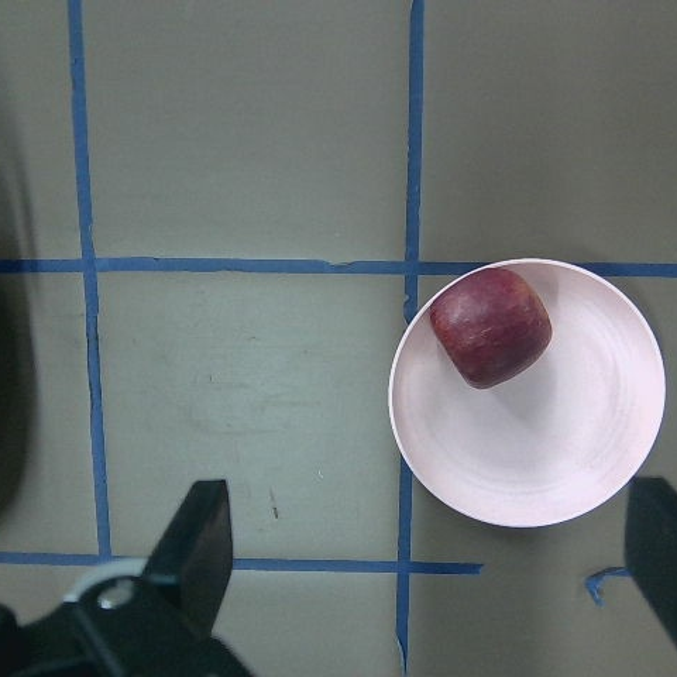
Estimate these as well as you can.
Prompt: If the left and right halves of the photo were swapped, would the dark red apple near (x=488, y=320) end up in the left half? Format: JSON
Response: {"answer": "yes"}

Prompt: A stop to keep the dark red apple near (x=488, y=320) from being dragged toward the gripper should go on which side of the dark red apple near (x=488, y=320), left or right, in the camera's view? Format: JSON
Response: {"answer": "left"}

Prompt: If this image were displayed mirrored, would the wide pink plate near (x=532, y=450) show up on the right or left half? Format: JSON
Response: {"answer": "left"}

